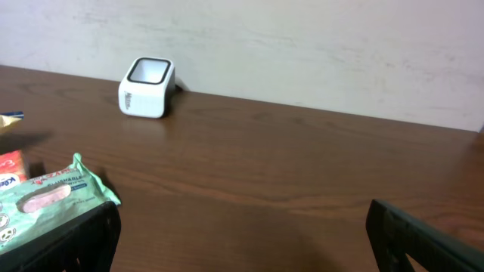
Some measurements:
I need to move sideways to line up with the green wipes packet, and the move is 19.6 cm to the left.
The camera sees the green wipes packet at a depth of 24.7 cm.
